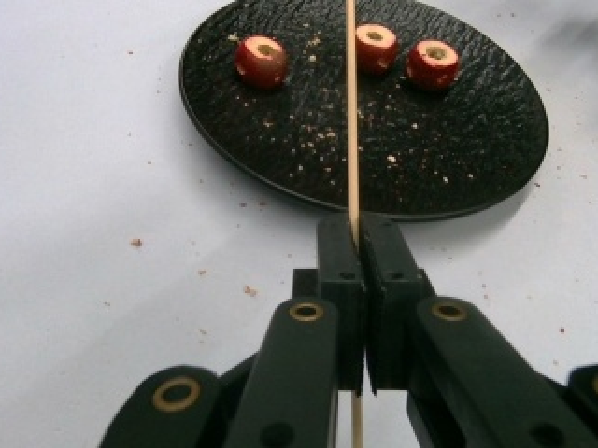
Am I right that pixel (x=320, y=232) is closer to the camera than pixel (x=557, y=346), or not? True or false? true
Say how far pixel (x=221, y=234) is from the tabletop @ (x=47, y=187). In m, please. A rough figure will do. 0.09 meters
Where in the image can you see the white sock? I don't see a white sock.
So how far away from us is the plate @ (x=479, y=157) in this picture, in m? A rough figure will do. 0.21 meters
